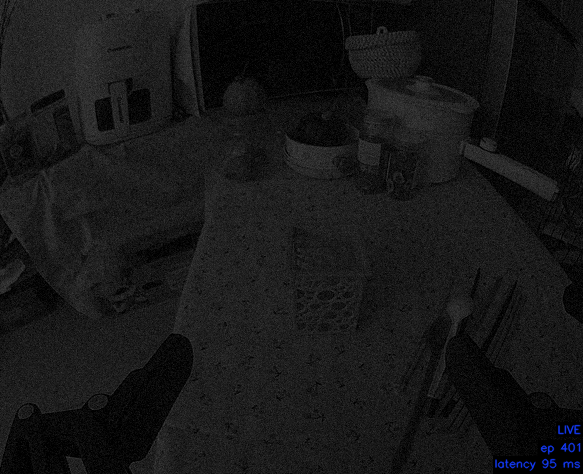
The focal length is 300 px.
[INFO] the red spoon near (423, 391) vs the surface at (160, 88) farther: the surface at (160, 88)
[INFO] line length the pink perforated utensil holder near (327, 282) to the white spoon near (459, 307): 18.2 cm
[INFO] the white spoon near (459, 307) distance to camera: 32.1 cm
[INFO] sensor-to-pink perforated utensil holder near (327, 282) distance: 27.4 cm
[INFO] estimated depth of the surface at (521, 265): 38.4 cm
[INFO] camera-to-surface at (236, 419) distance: 24.8 cm
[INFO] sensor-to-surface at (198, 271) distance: 40.9 cm
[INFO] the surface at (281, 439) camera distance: 23.2 cm
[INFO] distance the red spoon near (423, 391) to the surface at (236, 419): 18.7 cm
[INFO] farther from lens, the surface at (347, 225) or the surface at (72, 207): the surface at (72, 207)
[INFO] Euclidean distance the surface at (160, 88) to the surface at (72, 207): 33.1 cm
